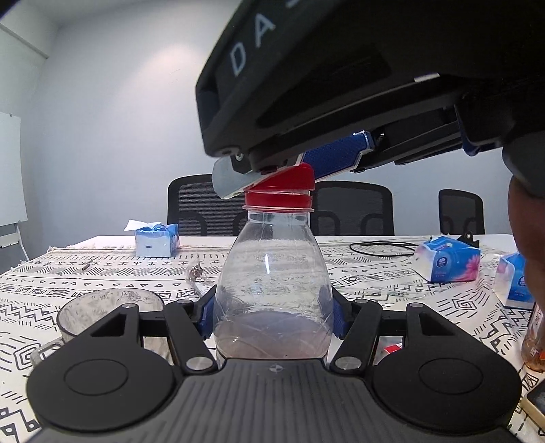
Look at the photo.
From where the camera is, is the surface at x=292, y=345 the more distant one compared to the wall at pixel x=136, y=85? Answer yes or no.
No.

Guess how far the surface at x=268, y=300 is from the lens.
9.7 cm.

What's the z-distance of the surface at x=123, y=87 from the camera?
146.8 cm.

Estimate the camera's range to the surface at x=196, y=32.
150.2 cm.

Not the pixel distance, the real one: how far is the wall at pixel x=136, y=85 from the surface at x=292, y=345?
210.3 cm.

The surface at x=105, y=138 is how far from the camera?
149.4 cm.

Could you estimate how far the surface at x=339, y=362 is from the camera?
6.2 cm.

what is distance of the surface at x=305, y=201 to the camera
10.3 cm.

